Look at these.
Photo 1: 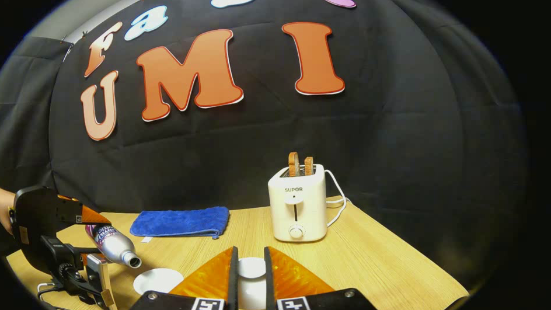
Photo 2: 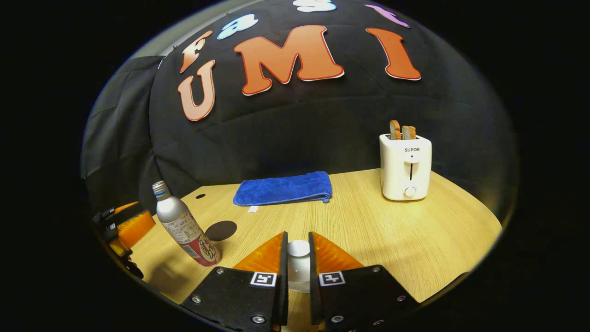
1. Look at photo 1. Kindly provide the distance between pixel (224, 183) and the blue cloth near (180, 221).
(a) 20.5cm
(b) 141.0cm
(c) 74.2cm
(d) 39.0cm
(a)
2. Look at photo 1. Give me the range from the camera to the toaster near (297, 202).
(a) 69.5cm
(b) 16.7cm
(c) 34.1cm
(c)
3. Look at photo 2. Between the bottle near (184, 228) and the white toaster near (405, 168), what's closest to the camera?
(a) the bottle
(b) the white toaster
(a)
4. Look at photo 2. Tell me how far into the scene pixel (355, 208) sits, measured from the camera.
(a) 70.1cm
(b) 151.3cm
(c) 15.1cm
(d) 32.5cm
(d)
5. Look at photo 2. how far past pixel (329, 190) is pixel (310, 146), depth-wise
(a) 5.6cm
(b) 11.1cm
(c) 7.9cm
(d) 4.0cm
(b)
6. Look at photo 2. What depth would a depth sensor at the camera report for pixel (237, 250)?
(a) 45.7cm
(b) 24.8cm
(b)
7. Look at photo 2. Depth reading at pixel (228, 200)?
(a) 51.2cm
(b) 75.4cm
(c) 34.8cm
(a)
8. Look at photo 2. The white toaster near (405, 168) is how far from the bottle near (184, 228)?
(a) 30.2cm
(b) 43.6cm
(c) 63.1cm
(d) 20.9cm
(b)
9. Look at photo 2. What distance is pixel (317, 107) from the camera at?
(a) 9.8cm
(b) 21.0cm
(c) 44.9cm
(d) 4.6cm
(c)
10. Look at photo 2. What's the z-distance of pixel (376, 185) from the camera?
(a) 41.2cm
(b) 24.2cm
(a)
